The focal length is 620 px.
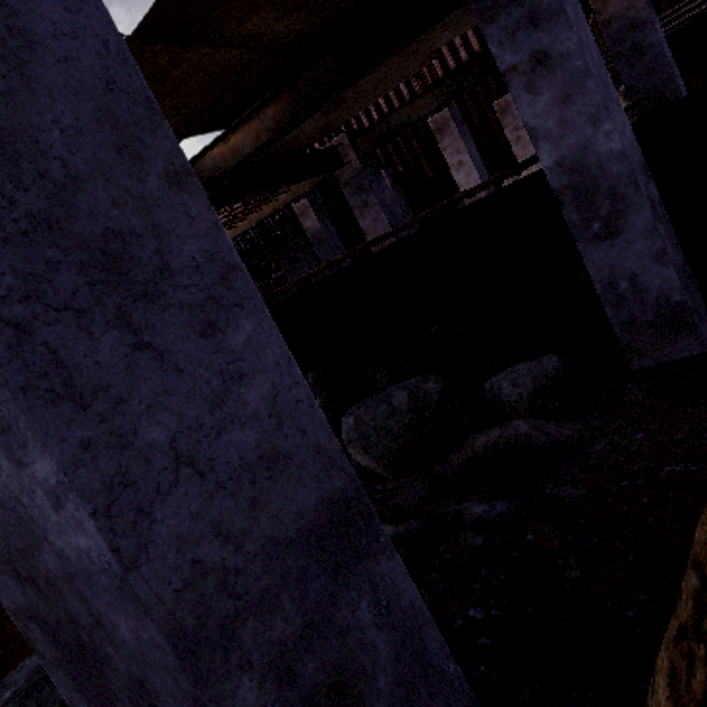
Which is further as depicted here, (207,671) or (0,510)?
(0,510)

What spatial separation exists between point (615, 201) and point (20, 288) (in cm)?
498

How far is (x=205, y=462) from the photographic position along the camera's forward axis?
46.6 inches

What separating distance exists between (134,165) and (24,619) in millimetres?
1022

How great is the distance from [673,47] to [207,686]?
14612 millimetres

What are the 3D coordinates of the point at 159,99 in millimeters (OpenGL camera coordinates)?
(-1604, 2075, -5044)

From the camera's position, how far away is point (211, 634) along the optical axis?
1.09 meters

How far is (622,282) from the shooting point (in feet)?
17.3

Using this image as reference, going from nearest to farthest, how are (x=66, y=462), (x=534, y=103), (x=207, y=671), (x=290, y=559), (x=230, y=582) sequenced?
(x=66, y=462)
(x=207, y=671)
(x=230, y=582)
(x=290, y=559)
(x=534, y=103)

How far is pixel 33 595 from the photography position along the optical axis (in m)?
1.25

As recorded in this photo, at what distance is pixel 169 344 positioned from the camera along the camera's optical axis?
120 centimetres

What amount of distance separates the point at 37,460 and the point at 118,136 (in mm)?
669

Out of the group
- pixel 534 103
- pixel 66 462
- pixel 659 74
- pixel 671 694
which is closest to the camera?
pixel 66 462

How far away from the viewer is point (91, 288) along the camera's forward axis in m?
1.10

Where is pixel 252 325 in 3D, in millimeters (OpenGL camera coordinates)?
(-231, 61, -1380)

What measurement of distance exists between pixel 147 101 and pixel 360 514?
1.05m

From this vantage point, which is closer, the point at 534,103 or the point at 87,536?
the point at 87,536

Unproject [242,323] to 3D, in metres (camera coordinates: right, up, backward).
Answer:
(-0.25, 0.06, -1.36)

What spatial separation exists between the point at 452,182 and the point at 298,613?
24.0 meters

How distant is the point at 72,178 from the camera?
1.14 metres

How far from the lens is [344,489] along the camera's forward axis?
1457mm

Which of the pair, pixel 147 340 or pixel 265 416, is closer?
pixel 147 340

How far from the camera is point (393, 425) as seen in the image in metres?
7.56
